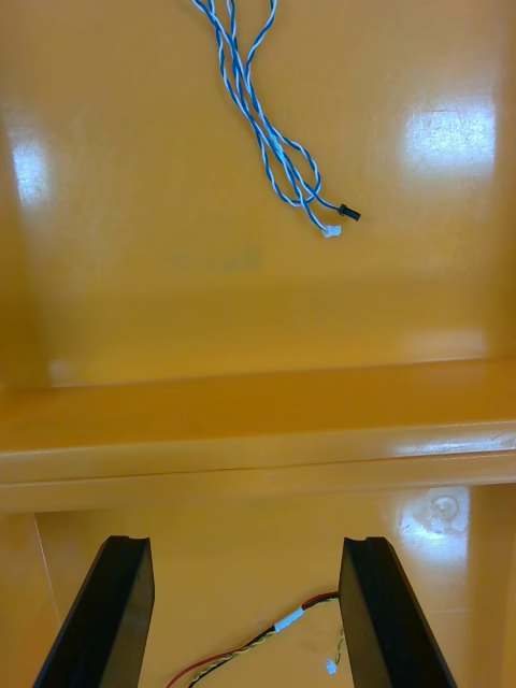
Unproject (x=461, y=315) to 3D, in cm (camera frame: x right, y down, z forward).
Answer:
(11.6, -1.5, 23.1)

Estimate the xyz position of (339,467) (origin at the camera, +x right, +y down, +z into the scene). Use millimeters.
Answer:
(39, 53, 182)

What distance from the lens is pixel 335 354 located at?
23.7 centimetres

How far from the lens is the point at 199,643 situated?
11.40 inches

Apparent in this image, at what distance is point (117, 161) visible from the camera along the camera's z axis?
0.210 metres

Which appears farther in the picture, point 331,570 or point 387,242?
point 331,570

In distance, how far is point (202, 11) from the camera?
19.1 cm

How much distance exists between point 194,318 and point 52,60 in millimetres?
140

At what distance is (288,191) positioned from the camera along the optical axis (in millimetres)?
212

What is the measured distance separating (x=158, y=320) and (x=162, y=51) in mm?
130

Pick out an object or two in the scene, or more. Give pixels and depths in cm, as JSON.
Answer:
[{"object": "bin wall", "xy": [259, 431], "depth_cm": 18.3}]

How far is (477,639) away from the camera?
0.289m

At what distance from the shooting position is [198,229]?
0.219 m

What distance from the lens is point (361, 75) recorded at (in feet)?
0.653

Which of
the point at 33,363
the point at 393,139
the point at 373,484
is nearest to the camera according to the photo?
the point at 373,484

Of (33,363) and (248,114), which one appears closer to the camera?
(248,114)

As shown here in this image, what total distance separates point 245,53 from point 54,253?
0.137 m
